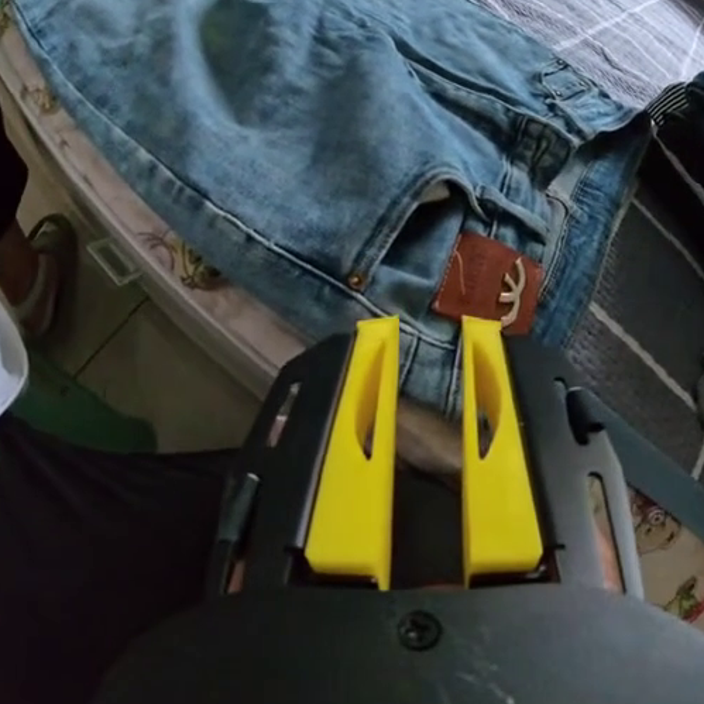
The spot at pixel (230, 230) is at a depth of twenty-one centimetres.
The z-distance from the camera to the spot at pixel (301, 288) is twenty-two centimetres.
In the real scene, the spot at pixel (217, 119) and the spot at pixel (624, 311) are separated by thirty-four centimetres, point to point.
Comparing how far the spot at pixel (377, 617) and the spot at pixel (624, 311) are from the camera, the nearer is the spot at pixel (377, 617).
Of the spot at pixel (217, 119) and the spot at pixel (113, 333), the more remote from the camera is the spot at pixel (113, 333).
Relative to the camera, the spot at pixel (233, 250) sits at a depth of twenty-one centimetres.
